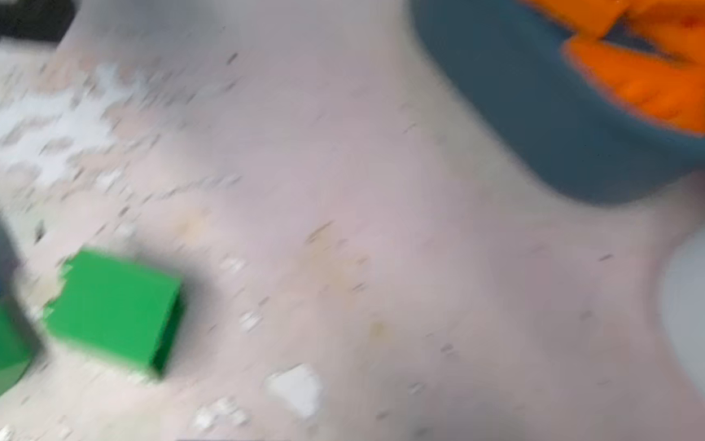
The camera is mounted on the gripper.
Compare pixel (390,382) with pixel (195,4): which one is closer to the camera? Pixel (390,382).
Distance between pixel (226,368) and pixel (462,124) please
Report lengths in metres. Approx. 0.152 metres.
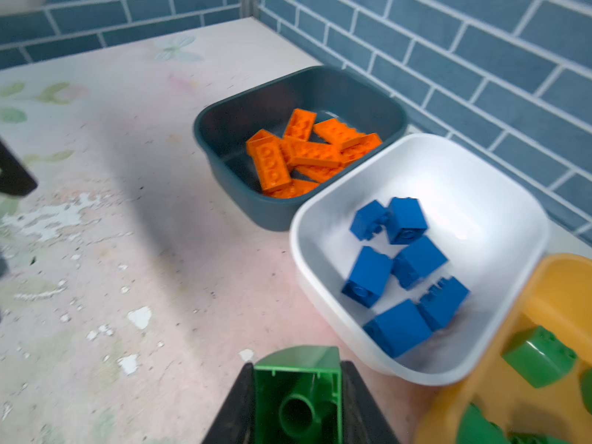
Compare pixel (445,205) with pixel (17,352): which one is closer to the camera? Pixel (17,352).
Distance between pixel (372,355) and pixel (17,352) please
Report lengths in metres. Approx. 0.278 metres.
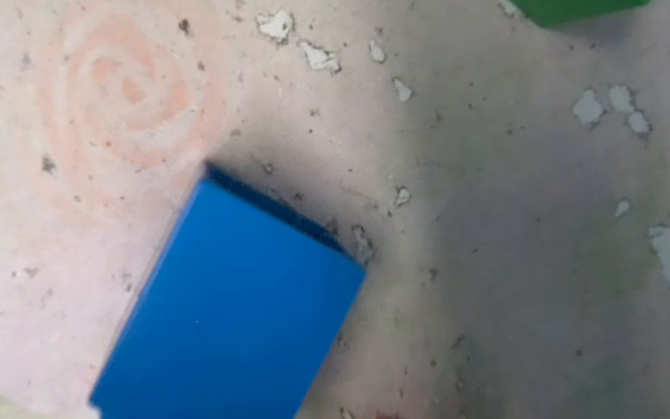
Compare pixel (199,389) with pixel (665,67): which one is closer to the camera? Pixel (199,389).
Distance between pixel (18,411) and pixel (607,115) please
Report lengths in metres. Approx. 0.145 metres.
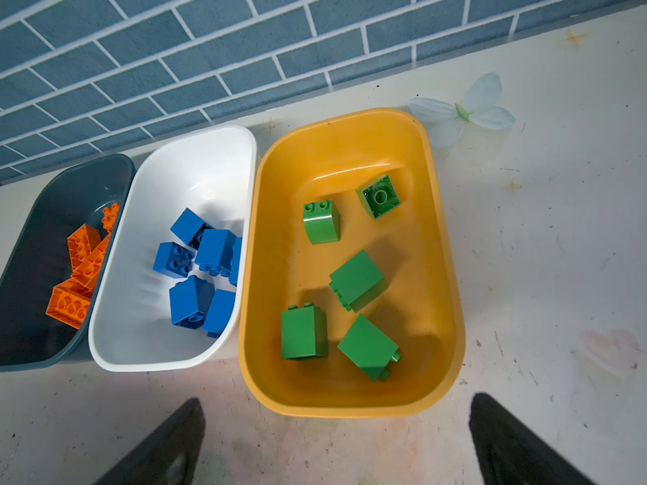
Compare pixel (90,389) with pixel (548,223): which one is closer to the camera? Pixel (548,223).
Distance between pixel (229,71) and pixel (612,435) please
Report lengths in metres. Approx. 0.548 metres.
